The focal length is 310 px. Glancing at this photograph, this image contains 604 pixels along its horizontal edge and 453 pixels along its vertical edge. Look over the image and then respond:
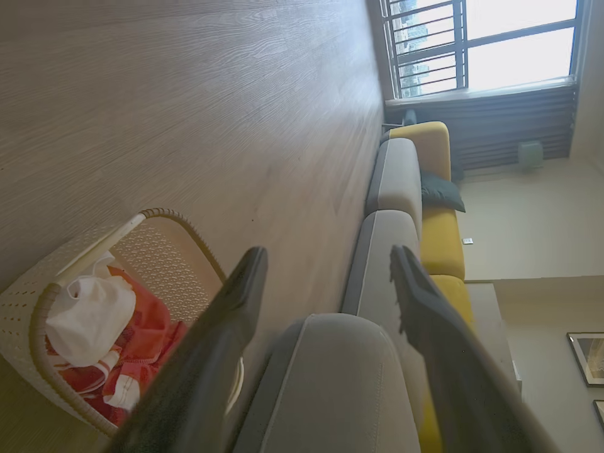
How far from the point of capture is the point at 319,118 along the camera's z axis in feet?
4.670

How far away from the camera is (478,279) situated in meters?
2.381

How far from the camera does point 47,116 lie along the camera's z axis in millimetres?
447

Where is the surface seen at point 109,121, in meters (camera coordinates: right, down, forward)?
(-0.313, -0.171, 0.527)

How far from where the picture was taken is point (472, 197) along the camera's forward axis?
3.221 metres

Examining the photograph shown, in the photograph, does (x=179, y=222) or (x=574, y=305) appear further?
(x=574, y=305)

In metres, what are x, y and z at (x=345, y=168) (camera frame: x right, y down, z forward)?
(0.249, -0.331, 1.749)

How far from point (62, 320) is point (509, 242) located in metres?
3.085

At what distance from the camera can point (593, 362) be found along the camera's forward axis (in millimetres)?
2062

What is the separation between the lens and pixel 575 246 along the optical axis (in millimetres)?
2369

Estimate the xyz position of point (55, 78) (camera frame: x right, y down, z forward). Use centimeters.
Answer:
(-35.0, -21.0, 45.7)

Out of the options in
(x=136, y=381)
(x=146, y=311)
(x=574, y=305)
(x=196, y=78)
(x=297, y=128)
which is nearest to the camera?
(x=136, y=381)

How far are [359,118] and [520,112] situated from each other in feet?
7.410

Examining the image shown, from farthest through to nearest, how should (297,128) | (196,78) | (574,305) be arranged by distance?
(574,305)
(297,128)
(196,78)

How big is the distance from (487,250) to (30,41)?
2999 millimetres

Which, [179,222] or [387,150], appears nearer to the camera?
[179,222]

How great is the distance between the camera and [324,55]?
159.3 cm

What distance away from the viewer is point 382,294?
137.7 cm

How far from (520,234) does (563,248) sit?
349mm

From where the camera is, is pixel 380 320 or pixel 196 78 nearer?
pixel 196 78

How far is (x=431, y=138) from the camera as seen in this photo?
9.120 feet

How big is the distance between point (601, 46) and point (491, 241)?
2311 millimetres

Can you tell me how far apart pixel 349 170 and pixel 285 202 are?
2.849 feet
